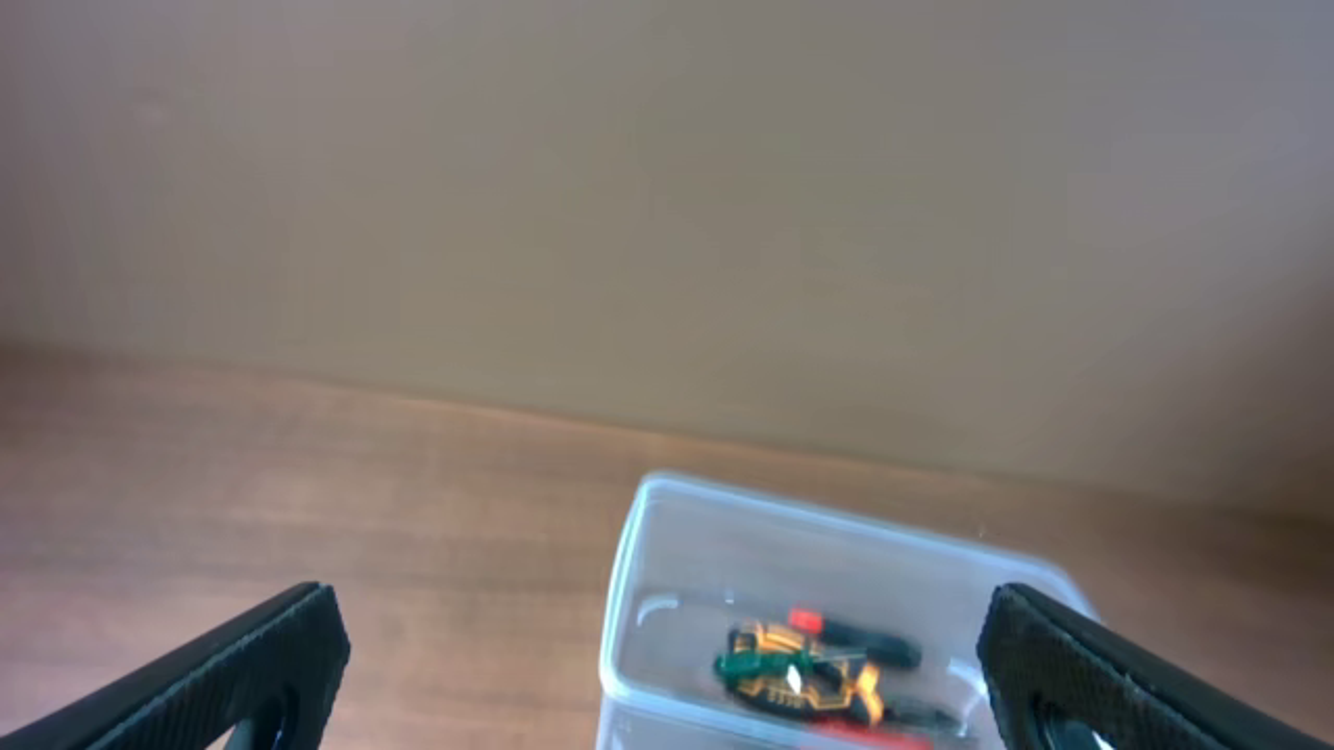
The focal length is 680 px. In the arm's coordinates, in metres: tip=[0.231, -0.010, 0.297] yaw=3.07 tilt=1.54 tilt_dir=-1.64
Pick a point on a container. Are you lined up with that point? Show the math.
Container: at (734, 553)
Spot straight below the gripper: below the picture
Gap right in the picture ≈ 0.101 m
Gap up in the picture ≈ 0.310 m
Picture right, in the arm's axes = (cos(yaw), sin(yaw)) = (cos(3.07), sin(3.07)) = (-0.997, 0.072)
Picture up, in the arm's axes = (-sin(yaw), cos(yaw)) = (-0.072, -0.997)
Move = gap right × picture right + gap up × picture up = 0.101 × (-0.997, 0.072) + 0.310 × (-0.072, -0.997) = (-0.123, -0.302) m
Goal = tip + move = (0.231, -0.010) + (-0.123, -0.302) = (0.108, -0.312) m
Distance to move = √((-0.123)² + (-0.302)²) = 0.326 m
Lined up (within 0.02 m)? 0.326 ≥ 0.02, so no
